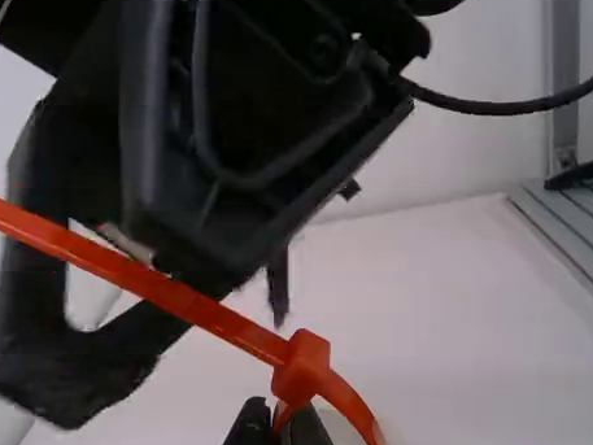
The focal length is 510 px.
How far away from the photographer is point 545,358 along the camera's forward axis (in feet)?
1.691

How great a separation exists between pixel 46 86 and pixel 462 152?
69.8cm

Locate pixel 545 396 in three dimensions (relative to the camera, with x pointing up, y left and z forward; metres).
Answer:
(-0.161, -0.230, 0.470)

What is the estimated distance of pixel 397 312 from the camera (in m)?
0.644

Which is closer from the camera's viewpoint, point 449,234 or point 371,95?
point 371,95

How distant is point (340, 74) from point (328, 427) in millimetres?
426

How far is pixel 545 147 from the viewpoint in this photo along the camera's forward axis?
862 mm

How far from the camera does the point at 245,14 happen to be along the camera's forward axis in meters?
0.100

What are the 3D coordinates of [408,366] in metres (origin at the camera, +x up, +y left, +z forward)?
(-0.155, -0.119, 0.545)

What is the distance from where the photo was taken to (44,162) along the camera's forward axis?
0.344ft

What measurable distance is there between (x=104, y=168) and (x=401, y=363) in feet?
1.608

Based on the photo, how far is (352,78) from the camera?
0.346 feet

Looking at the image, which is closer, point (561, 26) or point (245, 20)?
point (245, 20)

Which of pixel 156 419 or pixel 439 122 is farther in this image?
pixel 439 122

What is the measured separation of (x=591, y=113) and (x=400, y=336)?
0.506m

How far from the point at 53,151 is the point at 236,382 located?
0.508m

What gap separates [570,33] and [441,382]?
577mm

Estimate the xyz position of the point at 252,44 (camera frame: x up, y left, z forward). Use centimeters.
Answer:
(3.5, 0.9, 10.0)

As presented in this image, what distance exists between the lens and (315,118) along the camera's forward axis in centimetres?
10.6

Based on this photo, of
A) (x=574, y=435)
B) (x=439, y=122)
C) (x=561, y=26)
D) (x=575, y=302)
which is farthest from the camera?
(x=439, y=122)

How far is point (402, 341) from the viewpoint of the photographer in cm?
58.8

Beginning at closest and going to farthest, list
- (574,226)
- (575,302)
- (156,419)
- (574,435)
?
(574,435)
(156,419)
(575,302)
(574,226)

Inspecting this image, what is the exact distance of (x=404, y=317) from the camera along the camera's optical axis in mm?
632
